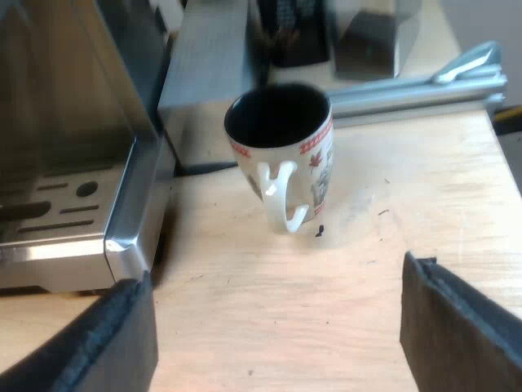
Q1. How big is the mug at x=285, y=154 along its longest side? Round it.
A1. 0.12 m

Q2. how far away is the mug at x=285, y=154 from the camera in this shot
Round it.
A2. 0.35 m

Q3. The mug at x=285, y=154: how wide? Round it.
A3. 0.08 m

